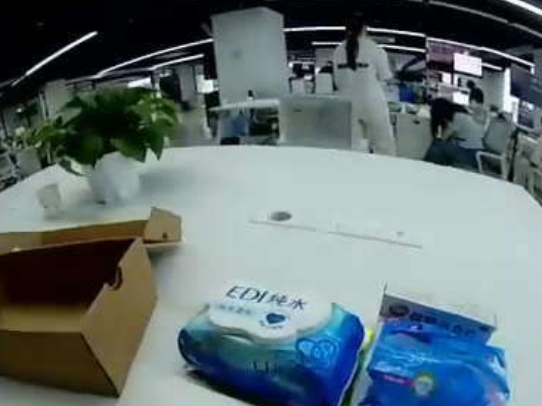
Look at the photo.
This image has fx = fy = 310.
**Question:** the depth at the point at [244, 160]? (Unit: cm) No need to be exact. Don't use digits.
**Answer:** Ninety-nine centimetres.

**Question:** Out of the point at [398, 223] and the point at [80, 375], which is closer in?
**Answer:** The point at [80, 375].

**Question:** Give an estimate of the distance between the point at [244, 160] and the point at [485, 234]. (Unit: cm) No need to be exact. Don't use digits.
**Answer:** Seventy-one centimetres.

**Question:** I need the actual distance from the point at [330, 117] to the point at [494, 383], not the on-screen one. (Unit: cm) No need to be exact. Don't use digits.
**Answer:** One hundred eighty-one centimetres.

